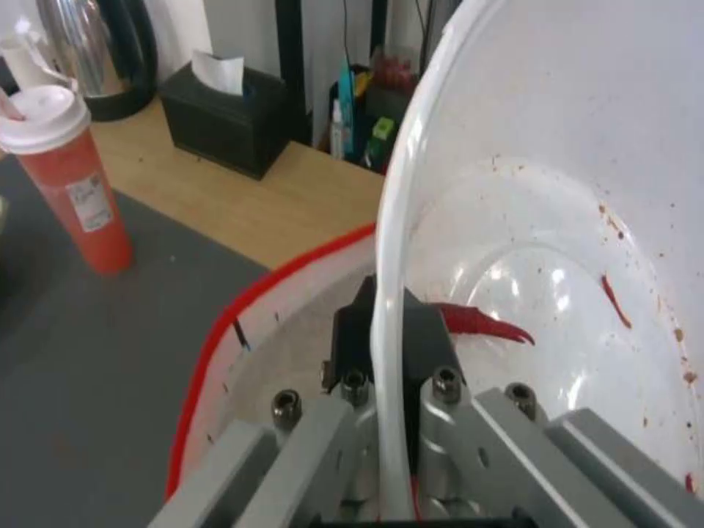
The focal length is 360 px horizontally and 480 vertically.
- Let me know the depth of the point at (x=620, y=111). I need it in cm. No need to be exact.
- The camera is 17 centimetres from the point at (x=620, y=111).
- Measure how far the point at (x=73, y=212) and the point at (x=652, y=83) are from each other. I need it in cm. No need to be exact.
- It's about 57 centimetres.
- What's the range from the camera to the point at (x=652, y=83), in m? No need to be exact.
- Somewhere near 0.16 metres.
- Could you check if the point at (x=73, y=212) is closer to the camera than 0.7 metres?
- yes
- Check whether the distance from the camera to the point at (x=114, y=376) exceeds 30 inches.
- no
